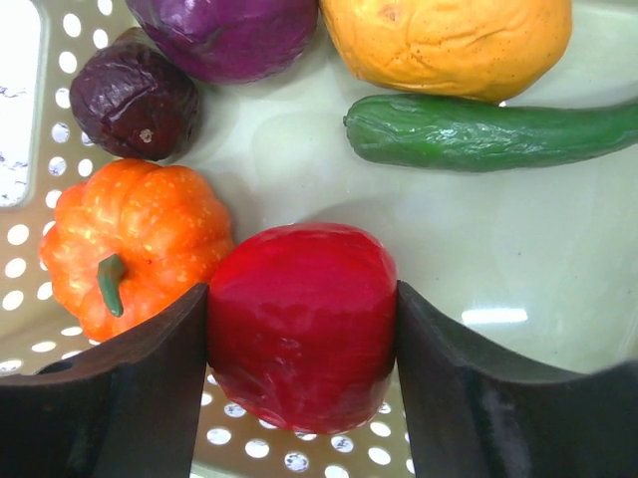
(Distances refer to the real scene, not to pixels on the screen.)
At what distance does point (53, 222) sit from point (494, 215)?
200 millimetres

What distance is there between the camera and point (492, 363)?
72mm

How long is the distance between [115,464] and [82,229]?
110 millimetres

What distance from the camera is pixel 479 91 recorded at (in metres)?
0.135

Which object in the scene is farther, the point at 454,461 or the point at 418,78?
the point at 418,78

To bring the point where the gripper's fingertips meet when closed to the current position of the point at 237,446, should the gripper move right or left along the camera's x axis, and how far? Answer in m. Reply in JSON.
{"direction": "left", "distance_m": 0.024}

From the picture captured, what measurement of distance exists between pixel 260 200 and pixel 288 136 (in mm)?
34

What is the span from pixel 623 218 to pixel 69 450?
21.0 cm

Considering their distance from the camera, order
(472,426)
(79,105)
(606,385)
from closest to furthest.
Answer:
1. (606,385)
2. (472,426)
3. (79,105)

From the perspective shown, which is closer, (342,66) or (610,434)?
(610,434)

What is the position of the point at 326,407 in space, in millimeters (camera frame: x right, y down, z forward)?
(1, 48, 113)

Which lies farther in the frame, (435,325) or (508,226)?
(508,226)

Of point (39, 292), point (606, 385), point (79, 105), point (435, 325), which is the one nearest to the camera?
point (606, 385)

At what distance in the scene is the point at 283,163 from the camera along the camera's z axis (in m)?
0.190

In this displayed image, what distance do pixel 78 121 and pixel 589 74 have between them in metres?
0.216

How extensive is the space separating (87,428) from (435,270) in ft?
0.512

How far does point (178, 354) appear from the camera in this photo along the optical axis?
101 millimetres

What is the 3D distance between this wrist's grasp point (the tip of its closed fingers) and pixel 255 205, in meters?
0.066

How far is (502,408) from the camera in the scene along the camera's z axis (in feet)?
0.184

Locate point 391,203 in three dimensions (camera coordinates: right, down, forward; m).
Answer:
(0.033, -0.018, 0.185)

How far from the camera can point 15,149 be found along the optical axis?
21.6cm

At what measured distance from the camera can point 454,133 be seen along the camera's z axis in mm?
149

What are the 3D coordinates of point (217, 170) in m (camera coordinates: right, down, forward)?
(-0.052, -0.035, 0.196)

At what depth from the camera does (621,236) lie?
0.173m

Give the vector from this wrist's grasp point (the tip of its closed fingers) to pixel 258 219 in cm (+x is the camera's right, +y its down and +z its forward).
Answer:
(-2.6, -3.0, 4.8)

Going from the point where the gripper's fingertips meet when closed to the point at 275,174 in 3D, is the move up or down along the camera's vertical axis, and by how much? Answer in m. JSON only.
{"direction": "up", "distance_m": 0.052}

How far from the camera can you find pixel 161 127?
16.5 centimetres
